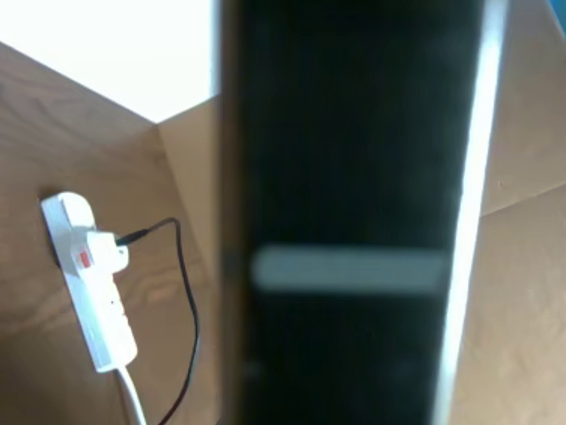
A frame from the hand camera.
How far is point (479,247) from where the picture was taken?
855 millimeters
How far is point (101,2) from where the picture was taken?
615 millimeters
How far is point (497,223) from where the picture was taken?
849 millimeters
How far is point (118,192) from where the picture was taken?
752 millimeters
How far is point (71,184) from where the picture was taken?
639 millimeters
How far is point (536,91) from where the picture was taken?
840 millimeters
